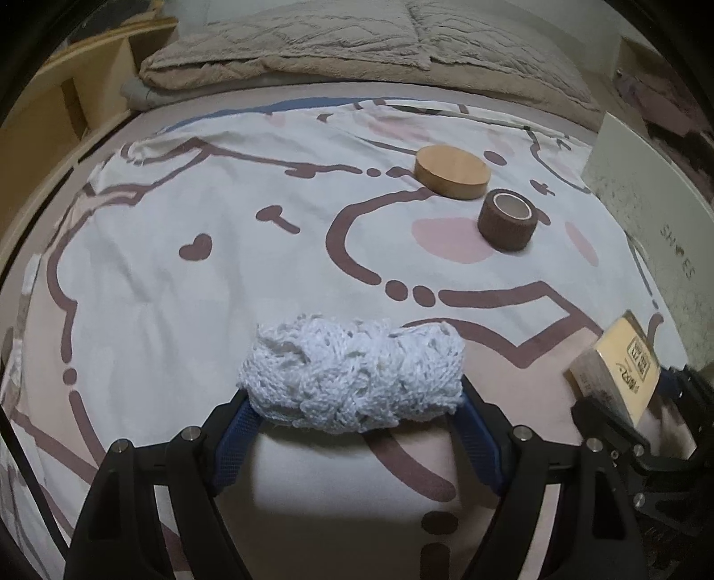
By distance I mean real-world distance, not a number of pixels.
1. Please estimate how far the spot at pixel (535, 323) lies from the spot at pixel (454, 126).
The spot at pixel (535, 323) and the spot at pixel (454, 126) sit about 238 millimeters from each other.
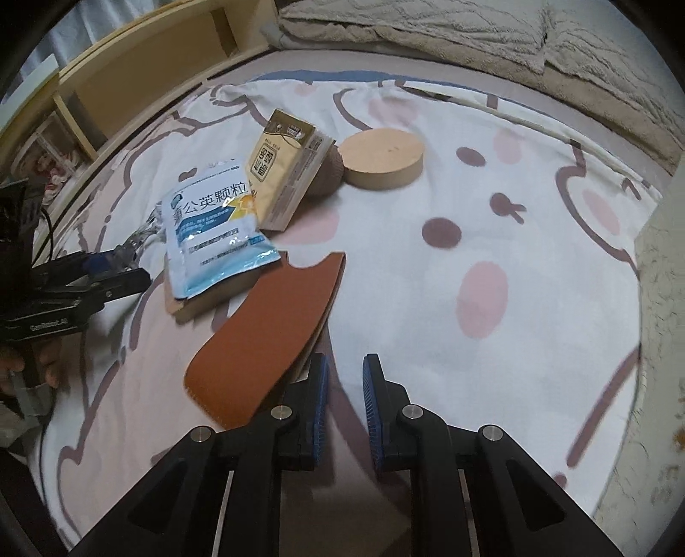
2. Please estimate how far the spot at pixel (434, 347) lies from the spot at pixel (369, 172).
The spot at pixel (434, 347) and the spot at pixel (369, 172) sit about 120 millimeters from each other.
